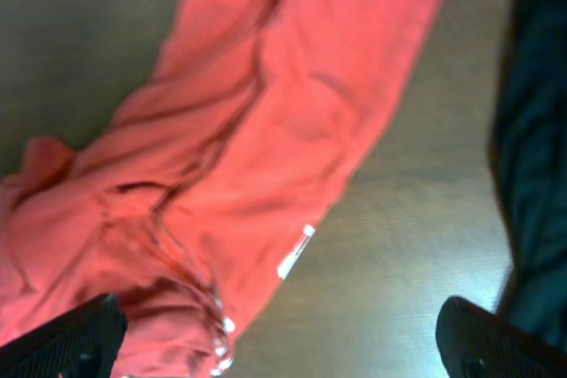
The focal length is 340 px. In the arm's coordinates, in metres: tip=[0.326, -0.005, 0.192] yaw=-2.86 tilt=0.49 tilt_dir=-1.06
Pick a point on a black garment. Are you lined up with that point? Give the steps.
Black garment: pixel (557, 127)
Where the gripper would land: (308, 239)
Error right in the image ≈ 0.189 m
Error up in the image ≈ 0.089 m
Image right, in the arm's axes = (cos(yaw), sin(yaw)) = (cos(-2.86), sin(-2.86)) = (-0.961, -0.278)
Image up, in the arm's axes = (-sin(yaw), cos(yaw)) = (0.278, -0.961)
Move = error right × image right + error up × image up = 0.189 × (-0.961, -0.278) + 0.089 × (0.278, -0.961) = (-0.157, -0.138) m
New position = tip + move = (0.326, -0.005) + (-0.157, -0.138) = (0.169, -0.143) m
Length of the move = √((-0.157)² + (-0.138)²) = 0.209 m
Lined up (within 0.02 m)? 0.209 ≥ 0.02, so no
